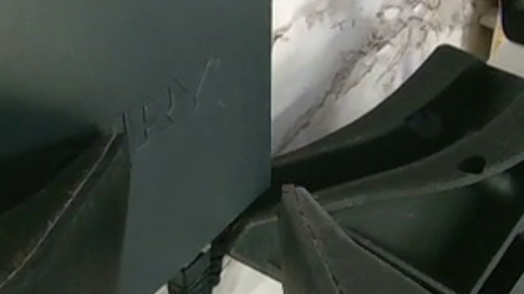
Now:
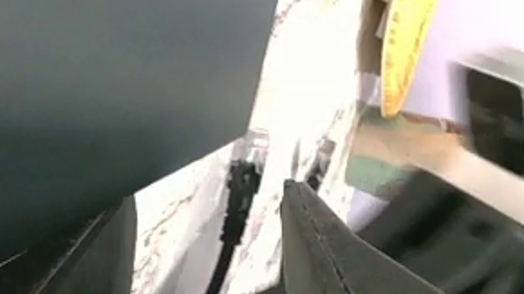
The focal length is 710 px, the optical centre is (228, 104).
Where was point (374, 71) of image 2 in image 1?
hidden
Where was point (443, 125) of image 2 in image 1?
out of view
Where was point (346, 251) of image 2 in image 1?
on the gripper
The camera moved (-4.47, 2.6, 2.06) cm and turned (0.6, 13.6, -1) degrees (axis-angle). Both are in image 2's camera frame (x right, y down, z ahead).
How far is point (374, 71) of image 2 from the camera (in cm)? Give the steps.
Same point in image 1: hidden, so can't triangulate
Estimated depth ~ 58.4 cm
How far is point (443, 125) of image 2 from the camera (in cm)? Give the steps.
Same point in image 1: out of view, so can't triangulate
Estimated depth ~ 56.7 cm
